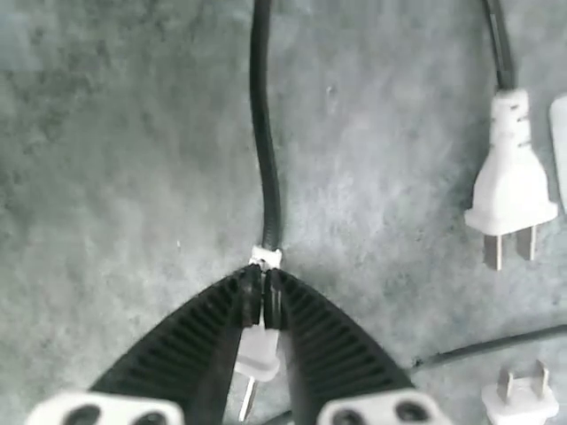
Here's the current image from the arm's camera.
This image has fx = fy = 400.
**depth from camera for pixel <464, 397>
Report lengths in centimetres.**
15.4 cm

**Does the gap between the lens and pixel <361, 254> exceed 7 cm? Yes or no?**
yes

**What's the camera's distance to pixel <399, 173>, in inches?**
4.8 in

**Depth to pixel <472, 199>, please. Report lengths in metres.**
0.129 m

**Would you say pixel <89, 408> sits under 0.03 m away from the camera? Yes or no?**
no

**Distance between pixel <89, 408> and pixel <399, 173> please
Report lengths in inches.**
3.9 in

